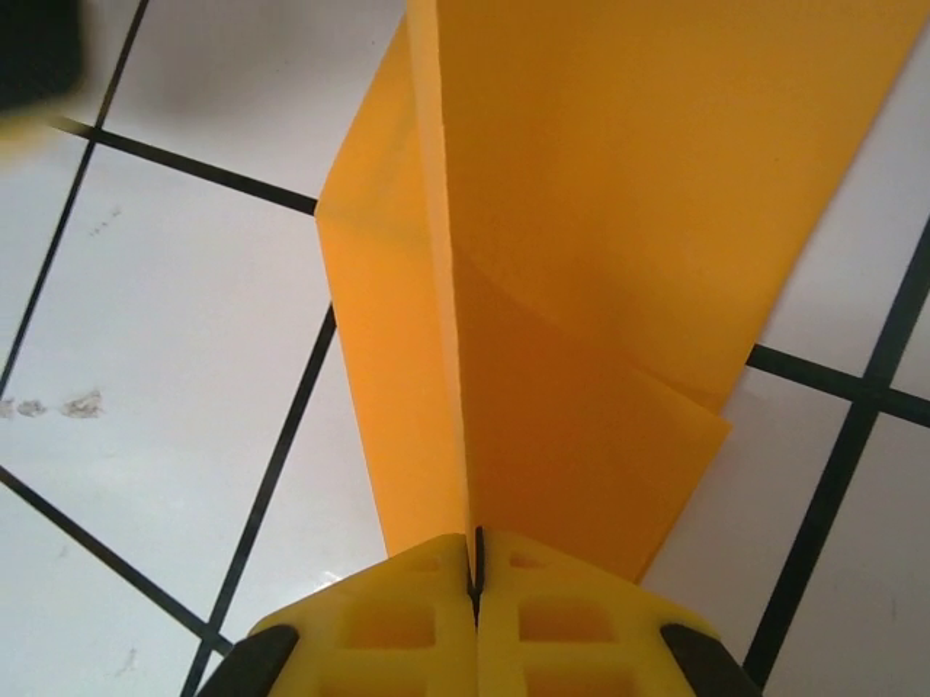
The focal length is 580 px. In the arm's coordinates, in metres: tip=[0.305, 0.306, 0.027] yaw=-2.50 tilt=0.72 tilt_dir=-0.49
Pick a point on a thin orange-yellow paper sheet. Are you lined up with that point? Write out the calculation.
Thin orange-yellow paper sheet: pixel (576, 195)
Where the gripper would land if it went straight down: (507, 550)
Offset right in the picture: about 0.018 m
Offset up in the picture: about 0.064 m
Picture right, in the arm's axes = (cos(yaw), sin(yaw)) = (cos(-2.50), sin(-2.50)) = (-0.801, -0.598)
Picture up, in the arm's axes = (-sin(yaw), cos(yaw)) = (0.598, -0.801)
Move = offset right * picture right + offset up * picture up = 0.018 * (-0.801, -0.598) + 0.064 * (0.598, -0.801) = (0.024, -0.062) m
New position = tip + move = (0.305, 0.306) + (0.024, -0.062) = (0.329, 0.244) m
Distance to move = sqrt(0.024^2 + (-0.062)^2) = 0.066 m
Lined up (within 0.02 m)? 0.066 >= 0.02, so no
